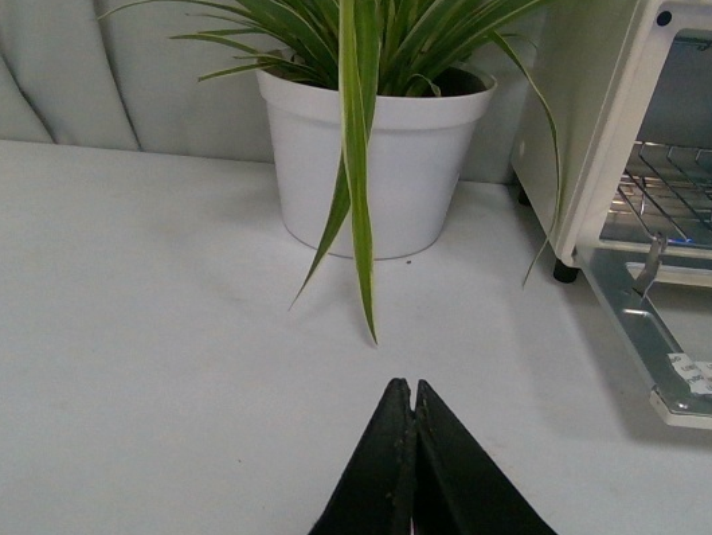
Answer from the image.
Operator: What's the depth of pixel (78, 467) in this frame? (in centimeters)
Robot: about 24.4 cm
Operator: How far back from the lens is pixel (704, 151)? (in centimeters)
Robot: about 49.9 cm
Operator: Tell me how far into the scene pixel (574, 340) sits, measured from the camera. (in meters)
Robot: about 0.355 m
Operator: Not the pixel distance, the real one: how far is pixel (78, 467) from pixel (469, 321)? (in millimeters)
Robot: about 247 mm
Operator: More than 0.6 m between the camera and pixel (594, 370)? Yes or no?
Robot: no
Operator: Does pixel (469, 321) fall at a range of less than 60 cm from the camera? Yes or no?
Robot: yes
